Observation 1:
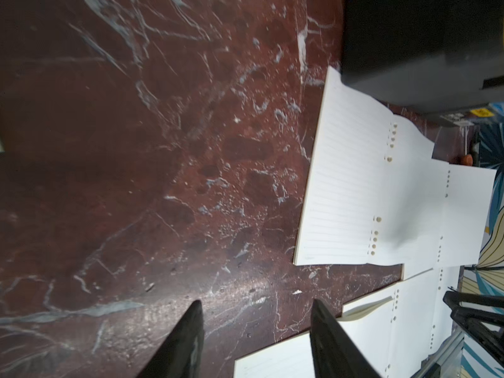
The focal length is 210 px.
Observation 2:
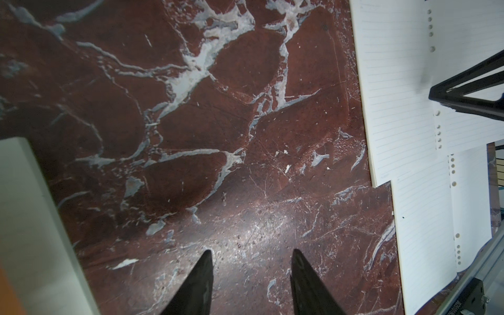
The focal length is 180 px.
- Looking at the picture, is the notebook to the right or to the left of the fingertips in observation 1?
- Right.
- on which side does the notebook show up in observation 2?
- Right.
